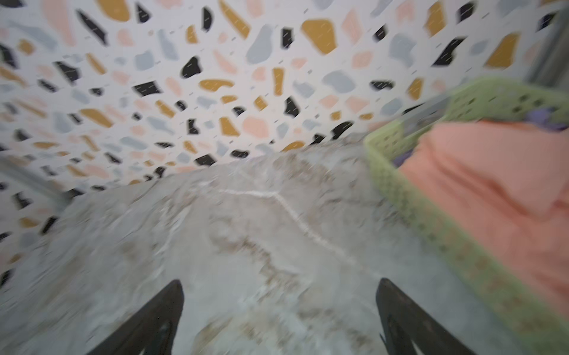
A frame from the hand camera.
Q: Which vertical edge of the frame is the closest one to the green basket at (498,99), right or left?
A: Right.
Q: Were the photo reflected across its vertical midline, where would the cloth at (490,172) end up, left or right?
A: Left.
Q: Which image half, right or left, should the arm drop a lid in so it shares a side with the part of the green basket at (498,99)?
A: Right.
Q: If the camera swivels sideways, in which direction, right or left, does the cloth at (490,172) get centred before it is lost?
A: Right.
